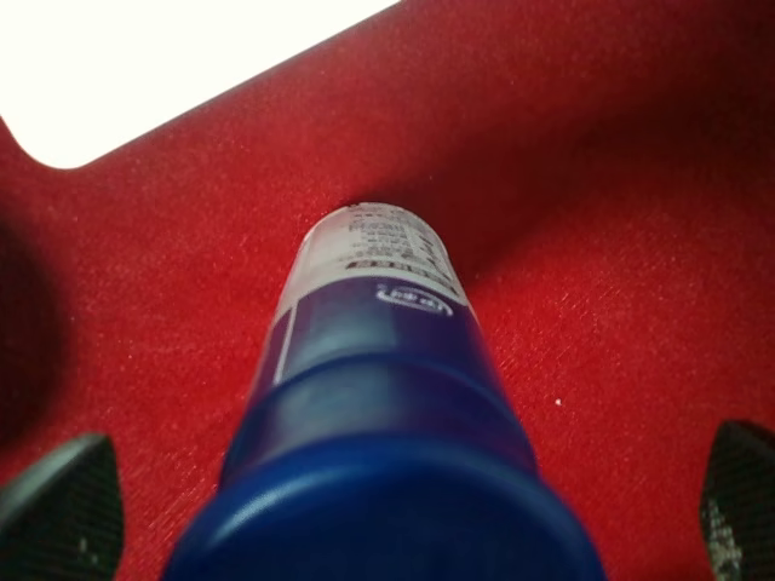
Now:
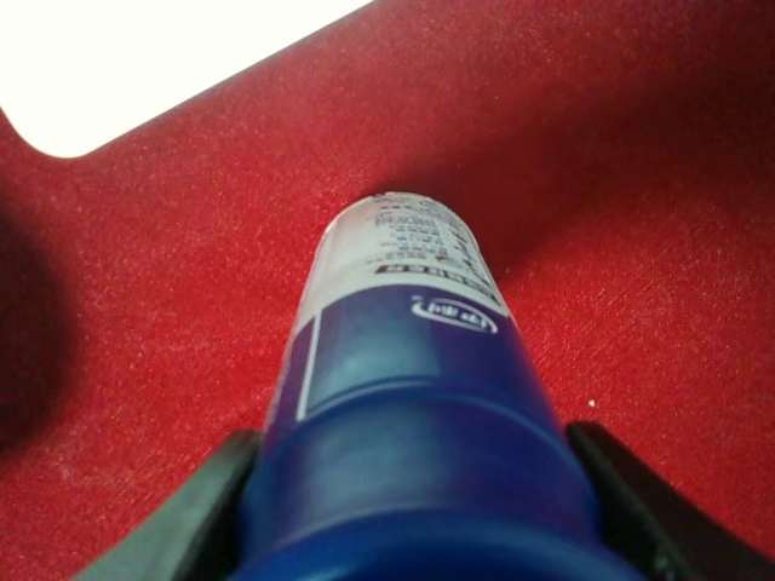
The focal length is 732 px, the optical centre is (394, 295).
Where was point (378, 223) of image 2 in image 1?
[351, 228]
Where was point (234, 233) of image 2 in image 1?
[220, 241]
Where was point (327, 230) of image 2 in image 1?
[306, 237]
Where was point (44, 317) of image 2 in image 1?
[39, 321]
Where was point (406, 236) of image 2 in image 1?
[376, 238]
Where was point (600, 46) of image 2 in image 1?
[559, 69]
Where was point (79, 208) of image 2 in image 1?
[75, 218]
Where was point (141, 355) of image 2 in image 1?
[131, 357]
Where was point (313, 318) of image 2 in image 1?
[290, 309]
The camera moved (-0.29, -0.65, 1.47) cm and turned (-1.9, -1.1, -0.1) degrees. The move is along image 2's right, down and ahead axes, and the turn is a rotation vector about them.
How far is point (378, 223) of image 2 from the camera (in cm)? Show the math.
Match in image 1: (351, 228)
Lens distortion: small
Without the rotation = (351, 228) rotated by (1.9, 1.1, 0.1) degrees = (365, 203)
Parallax in y = 203 - 223 = -20 px
Pixels from centre = 203 - 295 = -92 px
Depth = (focal length * move down - pixels from centre * move ahead) / parallax = (732 * (-0.65) - (-92) * 1.47) / (-20) = (-475.8 - (-135.24)) / (-20) = -340.56 / (-20) = 17.0 cm
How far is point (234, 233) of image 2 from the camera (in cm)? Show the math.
Match in image 1: (220, 241)
Lens distortion: small
Without the rotation = (220, 241) rotated by (1.9, 1.1, 0.1) degrees = (234, 217)
Parallax in y = 217 - 233 = -16 px
Pixels from centre = 217 - 295 = -78 px
Depth = (focal length * move down - pixels from centre * move ahead) / parallax = (732 * (-0.65) - (-78) * 1.47) / (-16) = (-475.8 - (-114.66)) / (-16) = -361.14 / (-16) = 22.6 cm
